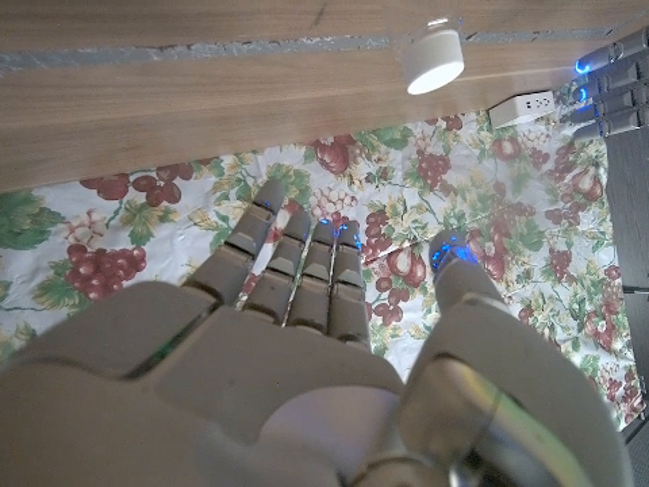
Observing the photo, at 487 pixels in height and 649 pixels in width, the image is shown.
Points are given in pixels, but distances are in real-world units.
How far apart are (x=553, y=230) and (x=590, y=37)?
0.429 metres

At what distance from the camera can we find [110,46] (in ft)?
0.698

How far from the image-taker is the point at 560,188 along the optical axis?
0.732m

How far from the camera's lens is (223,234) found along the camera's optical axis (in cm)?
48.3

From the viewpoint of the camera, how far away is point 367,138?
1.882ft

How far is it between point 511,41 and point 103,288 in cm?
60.4

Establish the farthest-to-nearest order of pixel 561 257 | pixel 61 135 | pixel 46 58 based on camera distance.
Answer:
pixel 561 257 → pixel 61 135 → pixel 46 58

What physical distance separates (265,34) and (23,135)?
0.230 m

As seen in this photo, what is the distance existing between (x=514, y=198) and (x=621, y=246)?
4.721 feet

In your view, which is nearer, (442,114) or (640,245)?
(442,114)

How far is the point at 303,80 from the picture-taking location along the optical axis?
32.3 cm

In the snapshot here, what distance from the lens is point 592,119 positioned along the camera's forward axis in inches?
12.85

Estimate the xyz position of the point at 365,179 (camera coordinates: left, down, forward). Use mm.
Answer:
(-80, -110, 564)

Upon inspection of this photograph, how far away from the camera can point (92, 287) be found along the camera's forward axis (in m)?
0.430

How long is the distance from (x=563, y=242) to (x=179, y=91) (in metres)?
0.861

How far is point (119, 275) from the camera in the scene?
0.439 m

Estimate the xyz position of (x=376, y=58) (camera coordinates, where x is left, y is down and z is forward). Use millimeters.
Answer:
(-56, -177, 317)

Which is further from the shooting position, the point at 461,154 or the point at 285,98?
the point at 461,154

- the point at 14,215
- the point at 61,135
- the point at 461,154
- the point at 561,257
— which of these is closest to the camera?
the point at 61,135

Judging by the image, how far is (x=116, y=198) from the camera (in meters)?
0.446

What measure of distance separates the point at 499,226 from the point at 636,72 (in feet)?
1.325

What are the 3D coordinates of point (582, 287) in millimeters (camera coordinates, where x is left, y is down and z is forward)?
(-666, 105, 721)

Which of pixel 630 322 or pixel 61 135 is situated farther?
pixel 630 322
